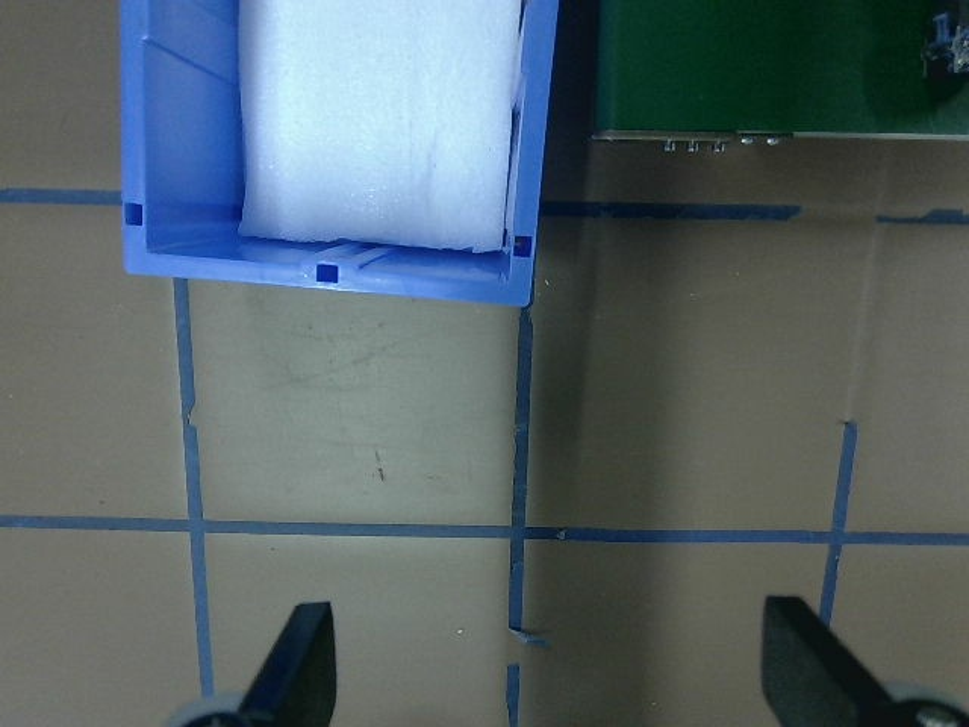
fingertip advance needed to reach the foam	28.9 centimetres.
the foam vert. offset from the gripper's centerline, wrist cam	18.7 centimetres up.
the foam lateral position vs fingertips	8.1 centimetres left.
